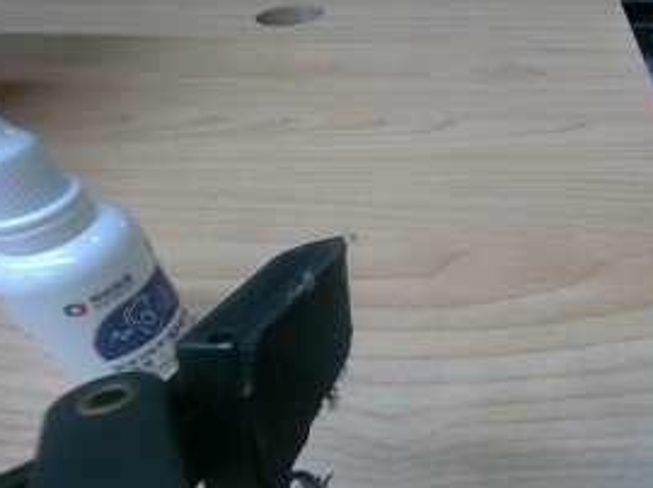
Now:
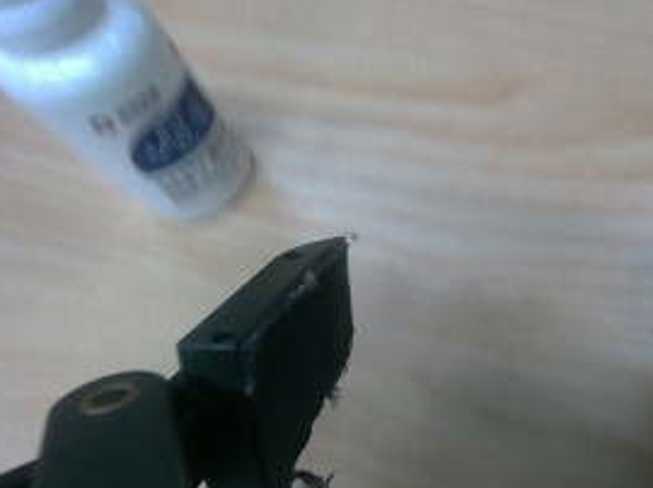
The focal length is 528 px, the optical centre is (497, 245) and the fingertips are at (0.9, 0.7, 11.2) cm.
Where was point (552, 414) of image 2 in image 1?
out of view
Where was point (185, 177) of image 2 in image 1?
[144, 362]
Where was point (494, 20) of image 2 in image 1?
[426, 214]
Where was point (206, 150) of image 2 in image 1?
[167, 336]
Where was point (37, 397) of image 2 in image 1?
out of view
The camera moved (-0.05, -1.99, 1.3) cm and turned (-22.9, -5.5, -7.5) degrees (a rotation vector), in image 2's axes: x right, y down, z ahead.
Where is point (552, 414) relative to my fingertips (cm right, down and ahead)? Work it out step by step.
Same point in image 1: out of view, so can't triangulate
Depth: about 11.9 cm
Right of the camera = (x - centre x) * depth / focal length = (552 - 497) * 11.9 / 528 = 1.2 cm
Down from the camera = (y - centre y) * depth / focal length = (414 - 245) * 11.9 / 528 = 3.8 cm
Offset = (right, down, depth) - fingertips = (1.2, 3.8, 11.9) - (0.9, 0.7, 11.2) = (0.3, 3.1, 0.7) cm
Between the fingers? no
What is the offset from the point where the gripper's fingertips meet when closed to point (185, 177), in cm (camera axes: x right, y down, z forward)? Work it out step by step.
Same point in image 1: (144, 362)
Lens distortion: small
Corrected for the turn = (144, 362) rotated by (22.9, 5.5, 7.5) degrees = (213, 106)
Parallax in y = 106 - 177 = -71 px
Pixels from centre = 106 - 245 = -139 px
Depth = (focal length * move down - pixels from centre * move ahead) / parallax = (528 * (-1.99) - (-139) * 1.3) / (-71) = (-1050.72 - (-180.7)) / (-71) = -870.02 / (-71) = 12.3 cm
Right of the camera = (x - centre x) * depth / focal length = (185 - 497) * 12.3 / 528 = -7.3 cm
Down from the camera = (y - centre y) * depth / focal length = (177 - 245) * 12.3 / 528 = -1.6 cm
Offset = (right, down, depth) - fingertips = (-7.3, -1.6, 12.3) - (0.9, 0.7, 11.2) = (-8.2, -2.3, 1.1) cm
Between the fingers? no
